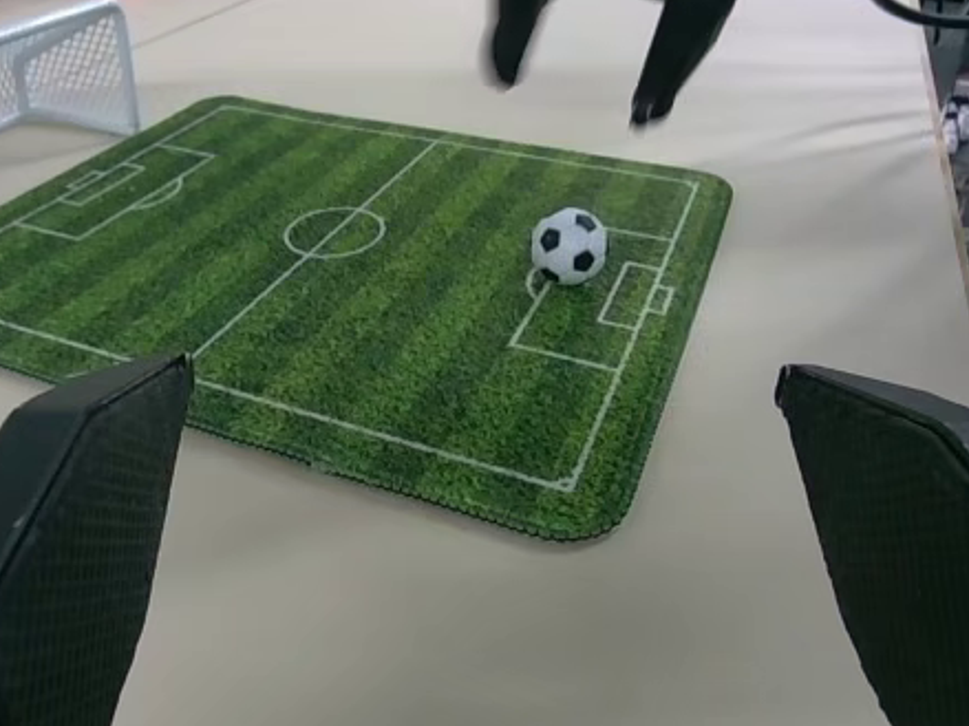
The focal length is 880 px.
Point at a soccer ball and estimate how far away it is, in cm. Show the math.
Pixel: (568, 246)
Endpoints: (530, 247), (608, 247)
Apparent size = 608 - 530 = 78 px
Actual size ≈ 2.3 cm
Depth = focal length · actual size / apparent size = 880 · 2.3 / 78 = 25.9 cm
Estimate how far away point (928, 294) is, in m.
0.255
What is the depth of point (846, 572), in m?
0.087
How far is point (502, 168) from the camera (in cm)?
32.6
